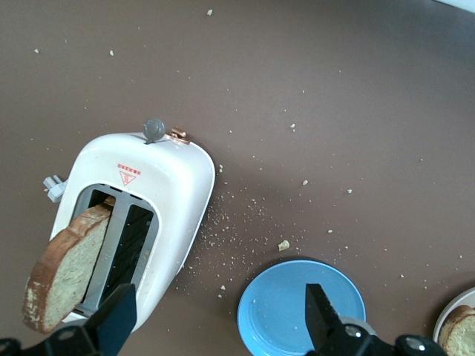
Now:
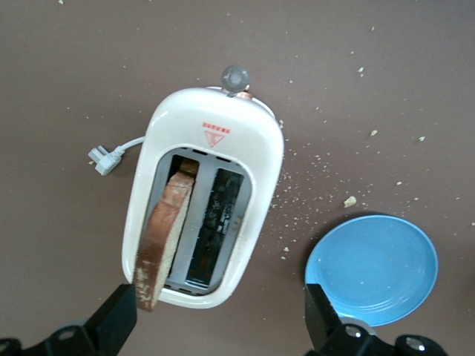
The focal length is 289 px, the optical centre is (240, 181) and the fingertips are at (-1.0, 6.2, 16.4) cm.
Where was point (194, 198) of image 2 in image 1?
[110, 229]
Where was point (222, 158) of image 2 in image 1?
[134, 195]
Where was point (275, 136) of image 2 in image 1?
[183, 180]
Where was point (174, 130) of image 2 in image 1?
[93, 169]
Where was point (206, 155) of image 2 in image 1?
[121, 192]
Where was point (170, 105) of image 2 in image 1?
[92, 147]
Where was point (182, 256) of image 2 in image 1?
[96, 283]
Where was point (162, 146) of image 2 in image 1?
[82, 181]
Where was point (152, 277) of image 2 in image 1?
[42, 299]
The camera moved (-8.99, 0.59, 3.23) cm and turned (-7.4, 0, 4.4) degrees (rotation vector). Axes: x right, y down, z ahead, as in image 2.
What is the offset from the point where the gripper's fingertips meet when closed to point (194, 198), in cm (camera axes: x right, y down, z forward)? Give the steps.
In image 1: (110, 229)
Lens distortion: small
With the camera's turn undone = (110, 229) rotated by (7.4, 0, -4.4) degrees = (115, 201)
Disparity in x = 115 - 194 = -79 px
Pixels from centre = 115 - 240 = -125 px
Depth = (focal length * move right - pixels from centre * move ahead) / disparity = (289 * (-8.99) - (-125) * 3.23) / (-79) = (-2598.11 - (-403.75)) / (-79) = -2194.36 / (-79) = 27.8 cm
Right of the camera = (x - centre x) * depth / focal length = (194 - 240) * 27.8 / 289 = -4.4 cm
Down from the camera = (y - centre y) * depth / focal length = (198 - 181) * 27.8 / 289 = 1.6 cm
From the fingertips = (right, down, depth) - fingertips = (-4.4, 1.6, 27.8) - (-1.0, 6.2, 16.4) = (-3.4, -4.6, 11.4) cm
Between the fingers? no
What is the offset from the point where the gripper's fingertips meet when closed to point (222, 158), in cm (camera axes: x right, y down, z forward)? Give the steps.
In image 1: (134, 195)
Lens distortion: small
With the camera's turn undone = (134, 195) rotated by (7.4, 0, -4.4) degrees = (134, 166)
Disparity in x = 134 - 222 = -88 px
Pixels from centre = 134 - 240 = -106 px
Depth = (focal length * move right - pixels from centre * move ahead) / disparity = (289 * (-8.99) - (-106) * 3.23) / (-88) = (-2598.11 - (-342.38)) / (-88) = -2255.73 / (-88) = 25.6 cm
Right of the camera = (x - centre x) * depth / focal length = (222 - 240) * 25.6 / 289 = -1.6 cm
Down from the camera = (y - centre y) * depth / focal length = (158 - 181) * 25.6 / 289 = -2.0 cm
From the fingertips = (right, down, depth) - fingertips = (-1.6, -2.0, 25.6) - (-1.0, 6.2, 16.4) = (-0.6, -8.2, 9.2) cm
Between the fingers? no
